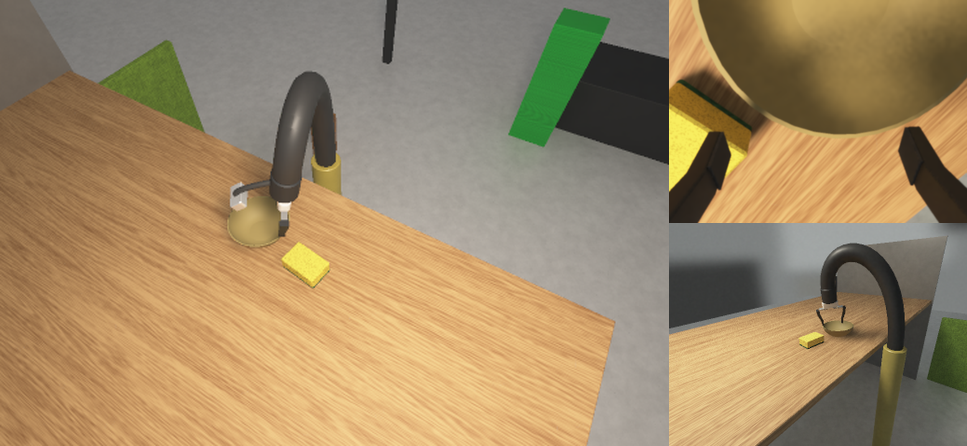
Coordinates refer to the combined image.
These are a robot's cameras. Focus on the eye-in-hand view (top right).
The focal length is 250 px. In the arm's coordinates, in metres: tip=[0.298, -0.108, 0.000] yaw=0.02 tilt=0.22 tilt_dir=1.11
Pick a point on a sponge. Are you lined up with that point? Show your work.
Sponge: pixel (672, 146)
Where the gripper would land: (804, 95)
Error right in the picture: about -0.090 m
Error up in the picture: about -0.025 m
Picture right, in the arm's axes = (cos(yaw), sin(yaw)) = (cos(0.02), sin(0.02)) = (1.000, 0.020)
Picture up, in the arm's axes = (-sin(yaw), cos(yaw)) = (-0.020, 1.000)
Move = error right * picture right + error up * picture up = -0.090 * (1.000, 0.020) + (-0.025) * (-0.020, 1.000) = (-0.089, -0.027) m
New position = tip + move = (0.298, -0.108) + (-0.089, -0.027) = (0.209, -0.135) m
Length of the move = sqrt((-0.089)^2 + (-0.027)^2) = 0.093 m
Lined up (within 0.02 m)? 0.093 >= 0.02, so no
